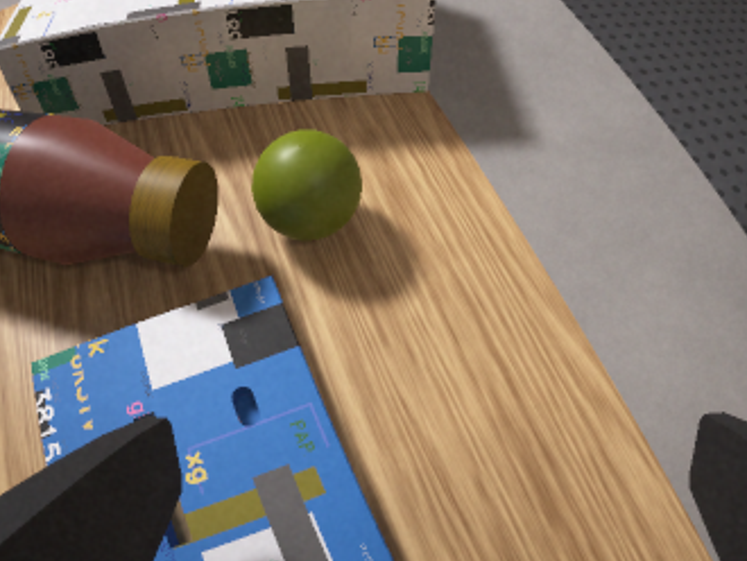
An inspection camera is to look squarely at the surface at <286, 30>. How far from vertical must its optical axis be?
roughly 90 deg
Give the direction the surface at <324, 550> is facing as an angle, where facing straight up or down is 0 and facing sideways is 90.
roughly 0 deg
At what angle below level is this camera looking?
roughly 57 deg
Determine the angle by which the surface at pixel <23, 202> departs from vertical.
roughly 40 deg
